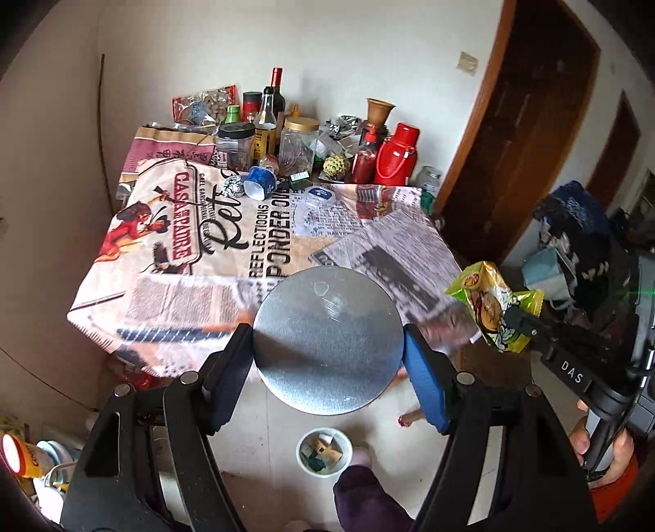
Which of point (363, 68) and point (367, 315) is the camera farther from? point (363, 68)
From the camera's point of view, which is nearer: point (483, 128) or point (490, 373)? point (490, 373)
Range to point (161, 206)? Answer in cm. around 45.3 cm
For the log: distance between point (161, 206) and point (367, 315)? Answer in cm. around 54.1 cm
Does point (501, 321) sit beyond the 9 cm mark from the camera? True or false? true
